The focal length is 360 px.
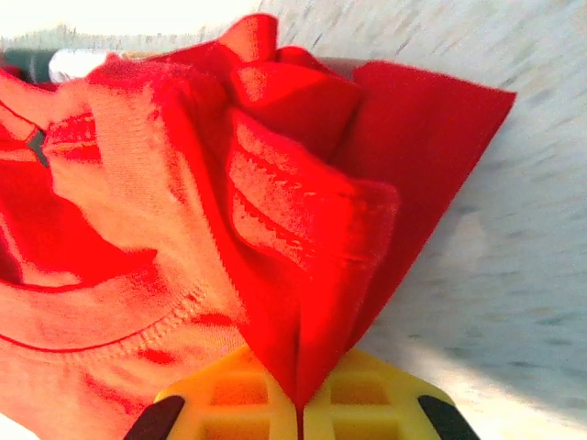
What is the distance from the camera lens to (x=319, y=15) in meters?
0.111

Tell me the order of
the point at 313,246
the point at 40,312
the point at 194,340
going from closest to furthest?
the point at 313,246 → the point at 194,340 → the point at 40,312

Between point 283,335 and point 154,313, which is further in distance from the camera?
point 154,313

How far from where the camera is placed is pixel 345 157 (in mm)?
100

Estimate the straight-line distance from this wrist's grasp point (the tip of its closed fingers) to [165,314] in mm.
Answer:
55

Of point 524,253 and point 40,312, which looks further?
point 40,312

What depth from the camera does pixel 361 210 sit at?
0.225ft

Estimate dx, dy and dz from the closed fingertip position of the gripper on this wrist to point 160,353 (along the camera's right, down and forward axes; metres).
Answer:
(-0.050, 0.012, 0.035)

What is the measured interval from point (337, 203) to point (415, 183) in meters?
0.033

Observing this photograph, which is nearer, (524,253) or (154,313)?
(524,253)

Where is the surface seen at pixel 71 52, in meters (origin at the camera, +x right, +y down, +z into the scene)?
(-0.106, -0.081, 0.168)

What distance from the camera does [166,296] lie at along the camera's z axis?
0.400 feet

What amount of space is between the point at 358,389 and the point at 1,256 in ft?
0.525

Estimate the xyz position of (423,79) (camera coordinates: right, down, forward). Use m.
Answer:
(0.033, -0.038, 0.093)

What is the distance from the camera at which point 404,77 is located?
95 mm

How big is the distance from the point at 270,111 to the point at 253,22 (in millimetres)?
32

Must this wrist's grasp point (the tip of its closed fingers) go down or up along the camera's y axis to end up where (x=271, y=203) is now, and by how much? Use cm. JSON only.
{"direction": "up", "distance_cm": 3.9}

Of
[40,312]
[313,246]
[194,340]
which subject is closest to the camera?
[313,246]

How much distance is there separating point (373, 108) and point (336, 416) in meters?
0.076

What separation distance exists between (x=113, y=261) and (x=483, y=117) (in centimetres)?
12.9

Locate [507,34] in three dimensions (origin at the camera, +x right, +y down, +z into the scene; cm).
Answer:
(5.2, -4.6, 8.7)

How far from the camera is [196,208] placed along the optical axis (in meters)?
0.087

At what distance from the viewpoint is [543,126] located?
85 mm

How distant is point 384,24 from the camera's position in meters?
0.102

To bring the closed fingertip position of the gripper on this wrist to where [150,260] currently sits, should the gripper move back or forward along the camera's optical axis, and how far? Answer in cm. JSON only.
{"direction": "forward", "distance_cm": 3.0}

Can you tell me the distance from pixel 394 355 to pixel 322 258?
0.053 meters

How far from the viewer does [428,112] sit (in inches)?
3.62
